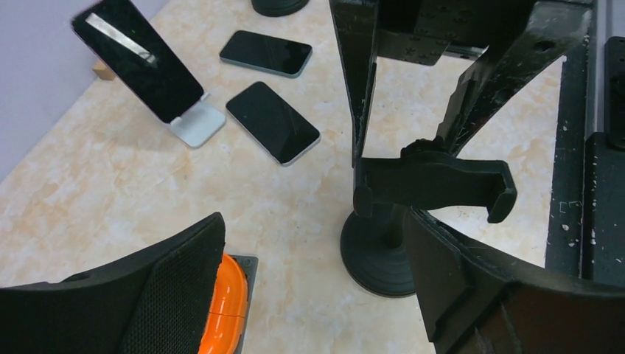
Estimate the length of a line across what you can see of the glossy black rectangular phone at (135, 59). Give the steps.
Actual size: about 6.9 cm
Edge pixels: (118, 76), (160, 37)
Size in pixels = sqrt((160 - 118)^2 + (76 - 37)^2) = 57 px
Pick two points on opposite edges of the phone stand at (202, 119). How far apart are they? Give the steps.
Actual size: about 6.6 cm
Edge pixels: (180, 138), (215, 109)
Size in pixels = sqrt((215 - 180)^2 + (138 - 109)^2) = 45 px
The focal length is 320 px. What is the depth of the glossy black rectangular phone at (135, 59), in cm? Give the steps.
Distance = focal length * actual size / size in pixels = 320 * 6.9 / 57 = 38.7 cm
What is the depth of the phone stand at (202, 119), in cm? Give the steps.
Distance = focal length * actual size / size in pixels = 320 * 6.6 / 45 = 46.9 cm
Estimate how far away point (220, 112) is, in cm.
47.8
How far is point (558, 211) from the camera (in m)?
0.373
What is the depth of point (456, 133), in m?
0.182
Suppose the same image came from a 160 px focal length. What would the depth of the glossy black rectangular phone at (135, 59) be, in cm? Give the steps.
Distance = focal length * actual size / size in pixels = 160 * 6.9 / 57 = 19.4 cm
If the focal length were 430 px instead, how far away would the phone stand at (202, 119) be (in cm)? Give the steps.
Distance = focal length * actual size / size in pixels = 430 * 6.6 / 45 = 63.1 cm
